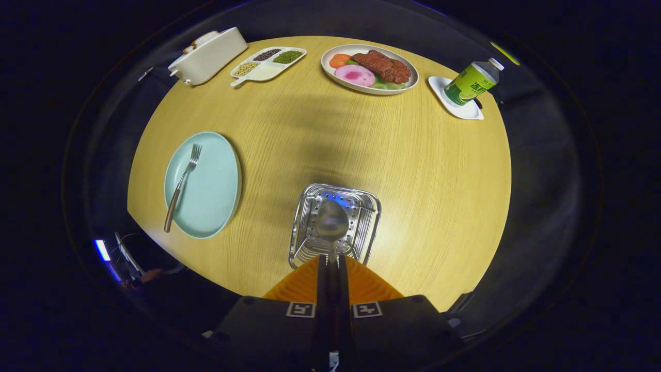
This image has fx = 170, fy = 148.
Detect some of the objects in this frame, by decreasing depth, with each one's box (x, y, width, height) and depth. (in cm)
1. pink round slice: [335, 65, 40, 22]; 25.1 cm
2. light blue plate: [164, 132, 77, 107]; 24.6 cm
3. silver fork: [164, 144, 37, 89]; 24.3 cm

